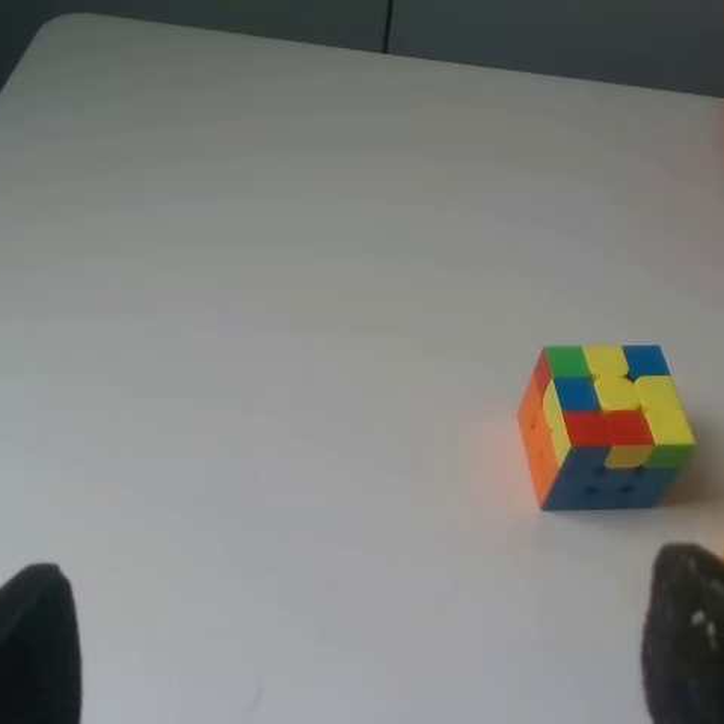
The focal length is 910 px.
Estimate the width of the cube seen at 607,433: is it above 4cm?
(a) No
(b) Yes
Answer:
(b) Yes
Which side of the image should the cube seen at 607,433 move toward to become horizontally centred?
(a) right
(b) left
Answer:
(b) left
